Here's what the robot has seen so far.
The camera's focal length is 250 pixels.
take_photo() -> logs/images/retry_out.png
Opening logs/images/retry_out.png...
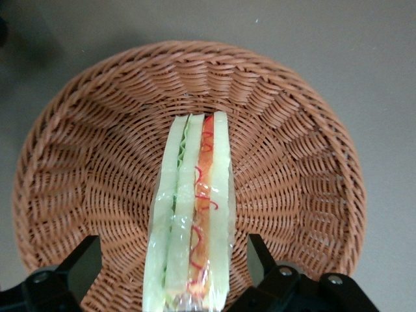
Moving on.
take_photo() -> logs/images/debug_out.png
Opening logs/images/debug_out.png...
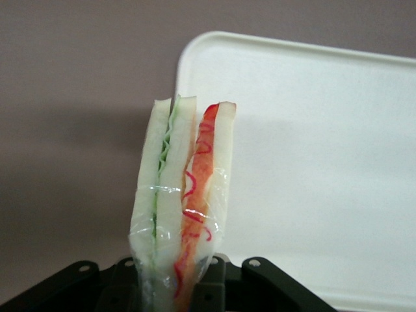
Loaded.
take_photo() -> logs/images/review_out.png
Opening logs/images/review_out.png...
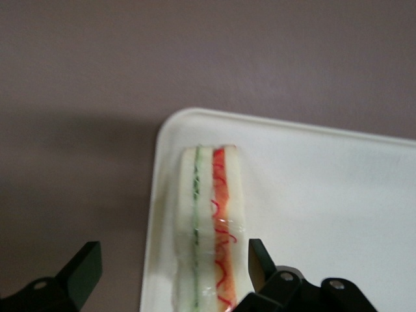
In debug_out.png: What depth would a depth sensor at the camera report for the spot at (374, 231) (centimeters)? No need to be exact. Approximately 27cm.
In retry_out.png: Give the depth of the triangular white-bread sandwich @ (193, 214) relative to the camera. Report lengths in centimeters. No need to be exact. Approximately 16cm.
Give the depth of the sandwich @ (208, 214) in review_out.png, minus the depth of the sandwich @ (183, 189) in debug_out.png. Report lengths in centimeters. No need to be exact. 6cm.
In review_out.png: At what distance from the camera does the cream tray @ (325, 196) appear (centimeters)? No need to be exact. Approximately 25cm.
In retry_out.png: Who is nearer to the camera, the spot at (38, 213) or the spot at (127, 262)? The spot at (38, 213).
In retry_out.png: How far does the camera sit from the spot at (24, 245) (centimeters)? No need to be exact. Approximately 21cm.
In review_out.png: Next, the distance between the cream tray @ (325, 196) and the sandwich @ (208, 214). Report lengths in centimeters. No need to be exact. Approximately 13cm.
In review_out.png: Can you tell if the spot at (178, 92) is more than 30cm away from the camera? No.
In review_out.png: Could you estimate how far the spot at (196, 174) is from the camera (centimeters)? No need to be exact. Approximately 20cm.
